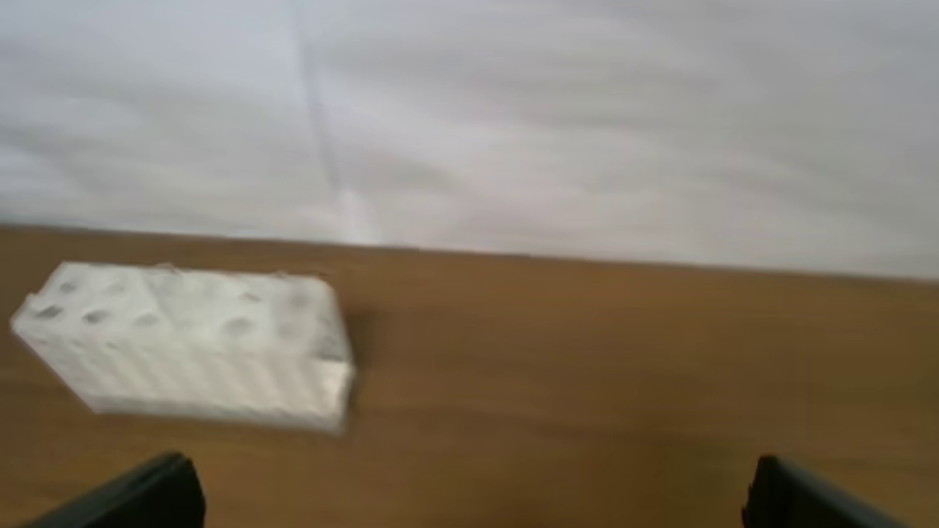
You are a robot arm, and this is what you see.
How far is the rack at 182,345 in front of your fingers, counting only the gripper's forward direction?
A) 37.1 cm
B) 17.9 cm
B)
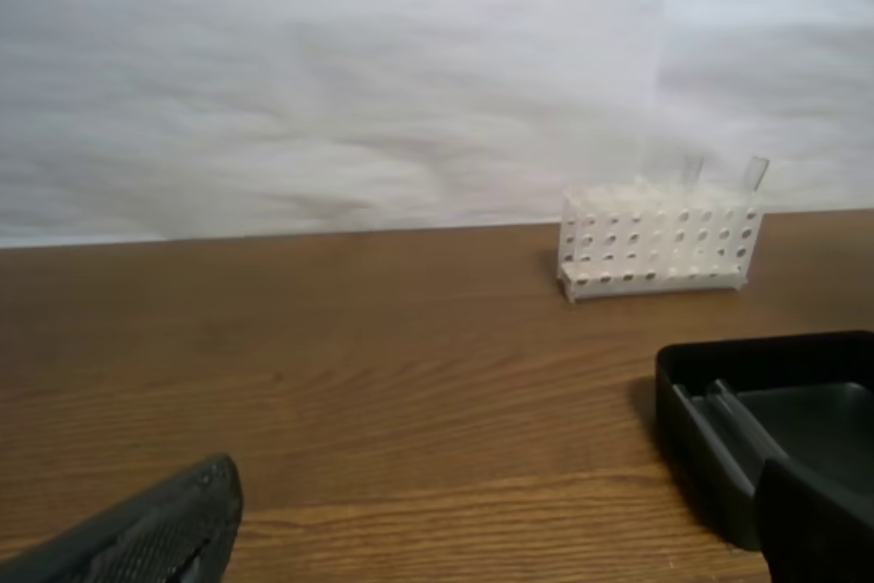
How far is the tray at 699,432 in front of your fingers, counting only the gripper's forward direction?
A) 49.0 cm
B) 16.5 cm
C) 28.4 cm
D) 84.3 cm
B)
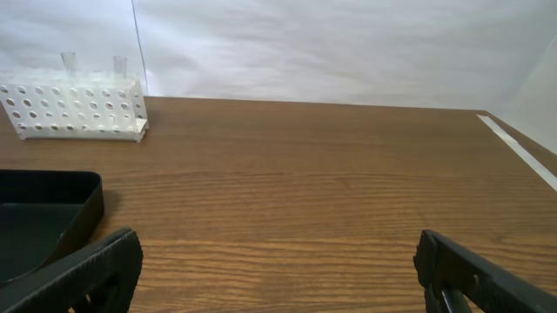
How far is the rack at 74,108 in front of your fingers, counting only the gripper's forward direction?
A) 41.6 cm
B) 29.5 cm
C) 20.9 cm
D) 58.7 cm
B)
